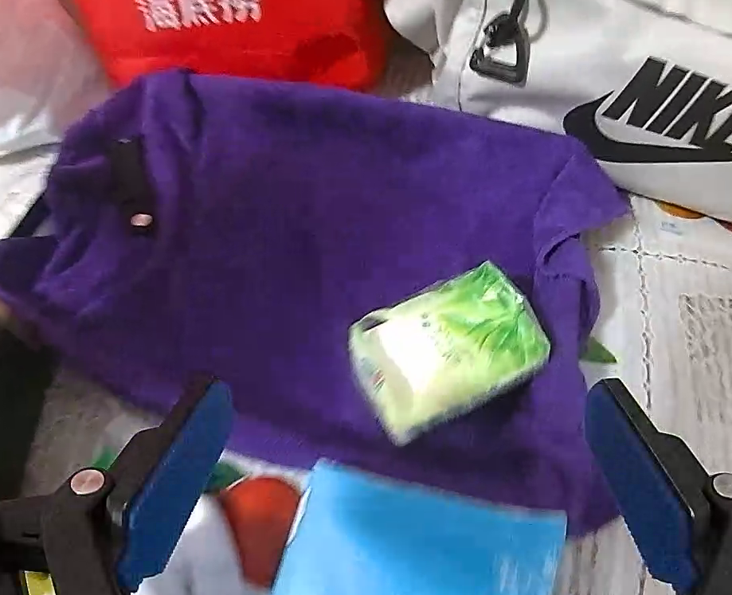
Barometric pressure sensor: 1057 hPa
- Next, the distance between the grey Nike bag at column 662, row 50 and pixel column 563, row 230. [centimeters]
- 10.9 centimetres
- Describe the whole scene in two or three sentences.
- A purple cloth is spread over a light patterned surface, with a green and white packet lying on it. Behind the cloth are a red item with white Chinese characters and a whitish Nike bag, and a bright blue item lies in front. Two gripper fingers with blue pads reach in from the lower left and right.
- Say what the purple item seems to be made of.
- Soft, towel-like fabric
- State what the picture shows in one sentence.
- A gripper with blue-padded fingers is positioned in front of a green and white packet resting on a purple cloth, with bags and other items around it.
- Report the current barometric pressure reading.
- 1057 hPa
